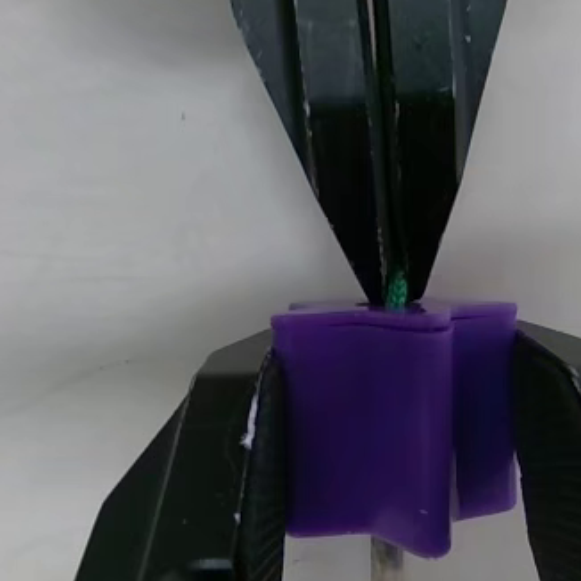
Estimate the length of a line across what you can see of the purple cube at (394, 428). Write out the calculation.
Real size ≈ 2.9 cm
Opposite edges: (394, 310), (394, 544)
Size in the image = 544 − 310 = 234 px
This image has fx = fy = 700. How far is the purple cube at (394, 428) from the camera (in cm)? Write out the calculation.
Distance = focal length × real size ÷ size in the image = 700 × 2.9 ÷ 234 = 8.7 cm
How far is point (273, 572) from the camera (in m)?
0.075
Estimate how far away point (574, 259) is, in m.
0.107
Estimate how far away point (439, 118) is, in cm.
8.1
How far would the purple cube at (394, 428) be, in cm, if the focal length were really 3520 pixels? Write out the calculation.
Distance = focal length × real size ÷ size in the image = 3520 × 2.9 ÷ 234 = 43.6 cm
